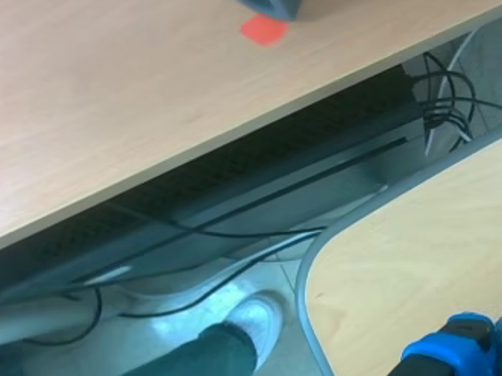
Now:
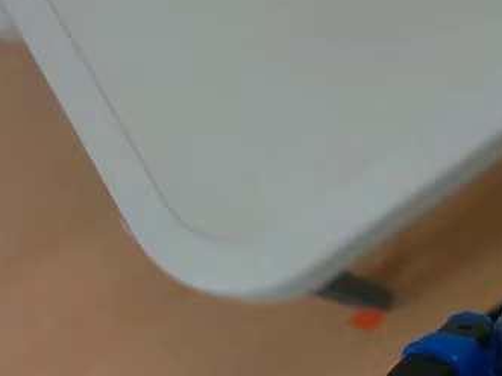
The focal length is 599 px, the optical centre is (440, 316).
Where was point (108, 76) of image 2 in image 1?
out of view
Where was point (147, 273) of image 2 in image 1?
out of view
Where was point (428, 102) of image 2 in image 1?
out of view
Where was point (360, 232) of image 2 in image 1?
out of view
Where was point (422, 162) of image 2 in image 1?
out of view
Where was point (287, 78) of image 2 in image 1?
out of view
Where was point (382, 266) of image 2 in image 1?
out of view
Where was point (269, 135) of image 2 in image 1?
out of view
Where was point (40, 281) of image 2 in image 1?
out of view
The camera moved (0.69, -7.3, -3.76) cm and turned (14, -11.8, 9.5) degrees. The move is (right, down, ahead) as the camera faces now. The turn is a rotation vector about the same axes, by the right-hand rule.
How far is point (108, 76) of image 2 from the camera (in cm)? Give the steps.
In image 1: out of view, so can't triangulate
Depth by eye ≈ 26.0 cm
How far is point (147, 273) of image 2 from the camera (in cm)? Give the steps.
In image 1: out of view, so can't triangulate
Depth by eye ≈ 50.9 cm
